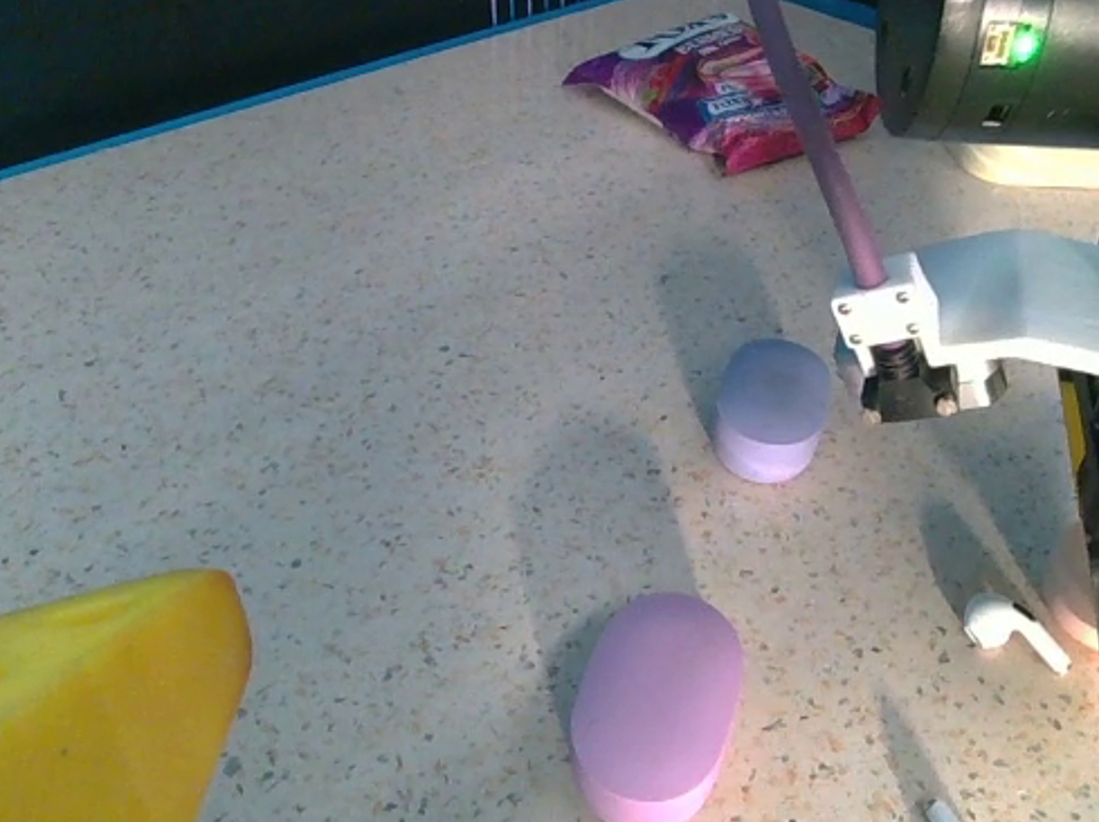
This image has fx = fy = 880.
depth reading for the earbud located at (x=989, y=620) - 26.6 centimetres
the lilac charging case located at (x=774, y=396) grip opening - 3.9 centimetres
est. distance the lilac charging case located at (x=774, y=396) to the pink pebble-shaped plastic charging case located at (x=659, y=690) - 12.1 centimetres
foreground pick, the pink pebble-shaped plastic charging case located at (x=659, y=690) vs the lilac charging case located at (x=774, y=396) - The pink pebble-shaped plastic charging case
